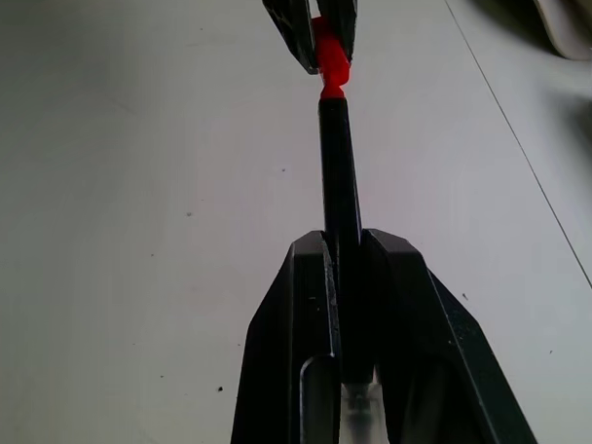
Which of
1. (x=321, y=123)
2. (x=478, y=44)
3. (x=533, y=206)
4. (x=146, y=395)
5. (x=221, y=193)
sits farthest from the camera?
(x=478, y=44)

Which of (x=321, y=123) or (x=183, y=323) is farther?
(x=183, y=323)

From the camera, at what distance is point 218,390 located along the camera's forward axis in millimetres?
148

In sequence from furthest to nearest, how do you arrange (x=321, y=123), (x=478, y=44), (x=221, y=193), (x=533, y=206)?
(x=478, y=44) > (x=533, y=206) > (x=221, y=193) > (x=321, y=123)

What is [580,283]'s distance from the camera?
0.233 m

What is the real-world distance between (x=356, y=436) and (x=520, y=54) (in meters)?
0.393

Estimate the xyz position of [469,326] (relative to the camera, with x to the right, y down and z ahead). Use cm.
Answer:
(2.9, 1.8, 6.4)

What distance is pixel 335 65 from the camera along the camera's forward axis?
0.380 ft

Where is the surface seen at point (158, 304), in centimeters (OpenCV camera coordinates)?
(-5.8, 3.5, 16.0)

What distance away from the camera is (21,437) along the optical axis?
12.6cm

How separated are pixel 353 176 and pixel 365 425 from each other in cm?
5.7

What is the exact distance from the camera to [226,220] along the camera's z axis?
19.1cm

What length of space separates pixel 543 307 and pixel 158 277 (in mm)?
207

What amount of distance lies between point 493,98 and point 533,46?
11.3cm

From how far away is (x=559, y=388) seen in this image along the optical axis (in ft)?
0.623

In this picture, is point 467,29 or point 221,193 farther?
point 467,29

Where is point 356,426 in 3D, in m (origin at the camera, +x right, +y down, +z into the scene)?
(0.012, 0.041, 0.077)

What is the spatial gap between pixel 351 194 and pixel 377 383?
44mm

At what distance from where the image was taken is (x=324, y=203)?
9.6 centimetres

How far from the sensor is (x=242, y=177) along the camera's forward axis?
0.207 metres

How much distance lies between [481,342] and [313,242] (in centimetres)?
3.8

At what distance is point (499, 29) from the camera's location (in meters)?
0.368
